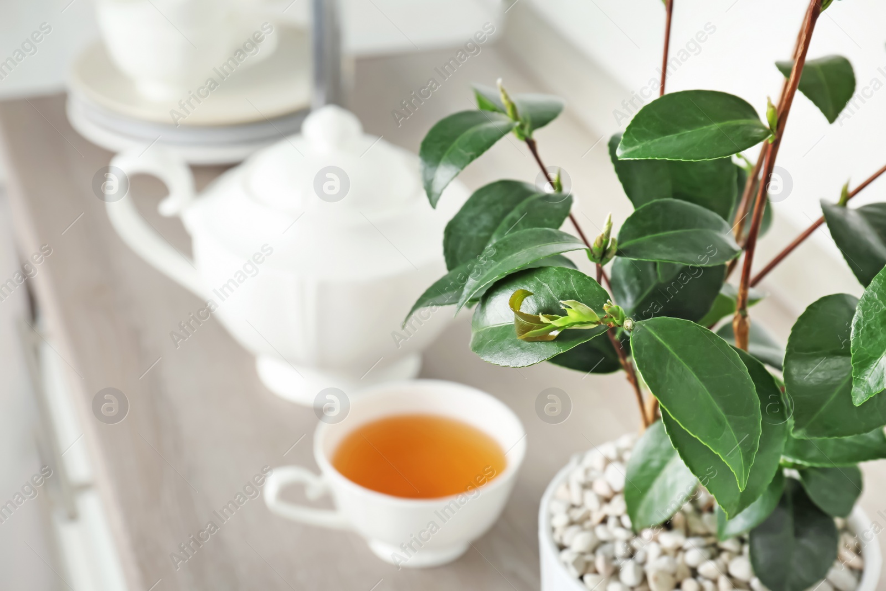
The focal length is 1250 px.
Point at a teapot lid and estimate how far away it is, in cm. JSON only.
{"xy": [332, 168], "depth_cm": 62.8}
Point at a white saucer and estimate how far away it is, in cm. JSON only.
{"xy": [221, 103], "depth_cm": 85.4}
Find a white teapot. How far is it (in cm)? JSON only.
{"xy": [304, 254], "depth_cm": 61.7}
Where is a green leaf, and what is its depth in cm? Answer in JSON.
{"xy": [460, 279], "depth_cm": 44.4}
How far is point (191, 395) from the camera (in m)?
0.671
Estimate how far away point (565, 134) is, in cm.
90.5
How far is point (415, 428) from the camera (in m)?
0.601
